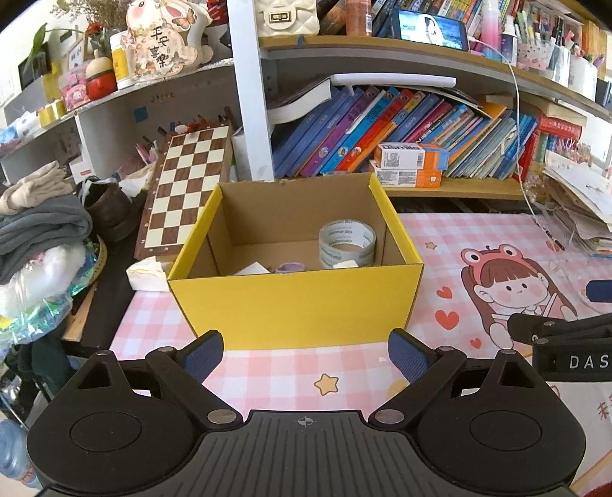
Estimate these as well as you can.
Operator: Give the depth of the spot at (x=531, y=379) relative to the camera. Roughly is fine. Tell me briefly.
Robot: I'd say 62 mm.
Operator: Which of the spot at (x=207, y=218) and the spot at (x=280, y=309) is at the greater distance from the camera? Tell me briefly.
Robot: My answer is the spot at (x=207, y=218).
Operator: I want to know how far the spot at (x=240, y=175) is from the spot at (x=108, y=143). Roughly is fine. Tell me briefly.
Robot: About 380 mm, straight-line.
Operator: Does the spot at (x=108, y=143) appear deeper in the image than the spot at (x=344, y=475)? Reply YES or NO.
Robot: YES
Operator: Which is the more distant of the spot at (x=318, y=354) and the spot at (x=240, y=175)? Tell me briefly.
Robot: Probably the spot at (x=240, y=175).
